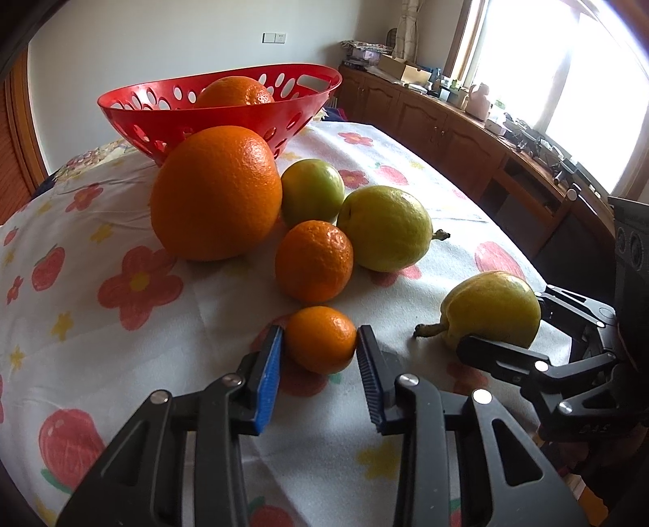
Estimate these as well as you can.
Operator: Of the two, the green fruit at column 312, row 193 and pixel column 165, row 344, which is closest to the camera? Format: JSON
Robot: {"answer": "pixel column 165, row 344"}
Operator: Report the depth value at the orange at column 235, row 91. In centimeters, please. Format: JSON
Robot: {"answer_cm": 14.8}
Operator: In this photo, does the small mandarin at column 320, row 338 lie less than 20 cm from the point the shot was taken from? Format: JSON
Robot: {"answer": true}
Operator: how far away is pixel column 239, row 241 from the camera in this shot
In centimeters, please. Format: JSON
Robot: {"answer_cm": 13.2}
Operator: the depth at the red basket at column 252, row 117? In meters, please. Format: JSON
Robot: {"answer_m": 0.137}
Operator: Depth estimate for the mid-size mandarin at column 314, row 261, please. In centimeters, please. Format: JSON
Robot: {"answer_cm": 12.2}
